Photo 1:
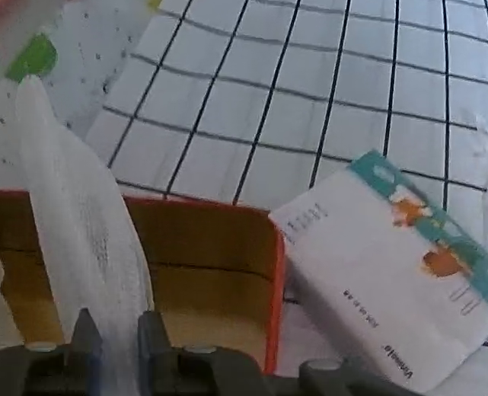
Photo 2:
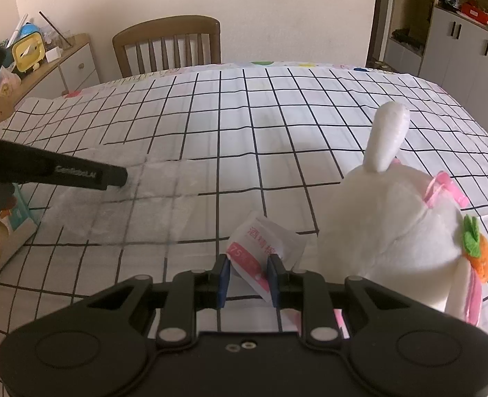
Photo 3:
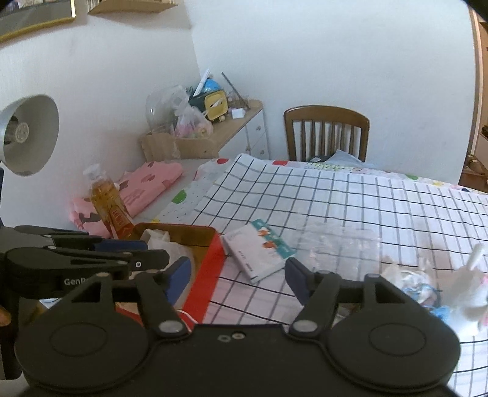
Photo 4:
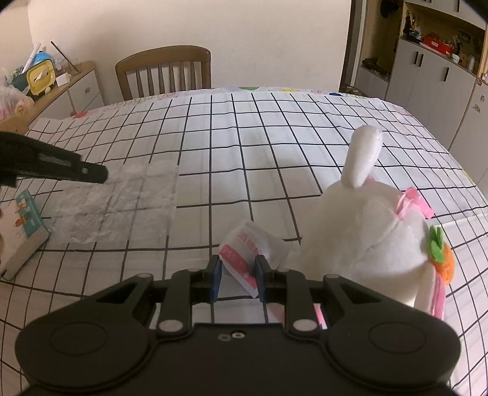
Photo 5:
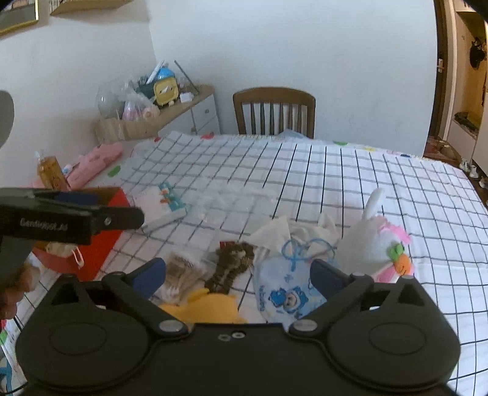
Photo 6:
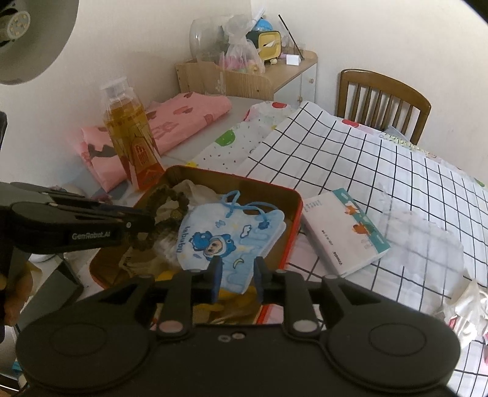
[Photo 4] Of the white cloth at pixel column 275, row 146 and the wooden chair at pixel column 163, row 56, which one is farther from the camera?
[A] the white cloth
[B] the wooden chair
[B] the wooden chair
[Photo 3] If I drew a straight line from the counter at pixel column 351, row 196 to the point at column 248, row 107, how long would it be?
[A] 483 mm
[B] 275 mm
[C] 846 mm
[C] 846 mm
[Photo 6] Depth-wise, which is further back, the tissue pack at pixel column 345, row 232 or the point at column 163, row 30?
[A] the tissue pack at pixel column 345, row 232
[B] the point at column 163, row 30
[B] the point at column 163, row 30
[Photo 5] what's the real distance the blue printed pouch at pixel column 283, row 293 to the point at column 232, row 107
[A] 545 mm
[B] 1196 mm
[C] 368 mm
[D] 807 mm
[B] 1196 mm
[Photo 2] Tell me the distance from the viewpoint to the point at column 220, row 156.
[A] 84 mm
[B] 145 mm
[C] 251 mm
[C] 251 mm
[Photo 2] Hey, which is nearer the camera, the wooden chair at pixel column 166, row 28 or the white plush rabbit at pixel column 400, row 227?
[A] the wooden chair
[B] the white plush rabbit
[B] the white plush rabbit
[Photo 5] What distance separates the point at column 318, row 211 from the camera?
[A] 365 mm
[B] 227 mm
[A] 365 mm
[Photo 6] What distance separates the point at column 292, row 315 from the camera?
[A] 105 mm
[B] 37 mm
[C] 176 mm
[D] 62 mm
[D] 62 mm
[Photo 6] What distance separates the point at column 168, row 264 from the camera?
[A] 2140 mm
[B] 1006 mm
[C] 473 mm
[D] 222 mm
[D] 222 mm
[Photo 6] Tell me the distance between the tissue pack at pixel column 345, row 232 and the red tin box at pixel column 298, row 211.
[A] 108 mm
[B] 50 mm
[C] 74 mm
[C] 74 mm
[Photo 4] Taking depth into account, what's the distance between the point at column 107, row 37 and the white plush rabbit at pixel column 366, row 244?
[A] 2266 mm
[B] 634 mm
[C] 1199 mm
[C] 1199 mm
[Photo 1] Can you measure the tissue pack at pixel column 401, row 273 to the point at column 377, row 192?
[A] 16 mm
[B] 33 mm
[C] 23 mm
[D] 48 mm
[D] 48 mm
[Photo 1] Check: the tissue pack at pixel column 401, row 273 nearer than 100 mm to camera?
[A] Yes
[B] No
[B] No
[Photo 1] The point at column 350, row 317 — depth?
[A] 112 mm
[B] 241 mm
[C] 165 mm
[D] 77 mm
[B] 241 mm
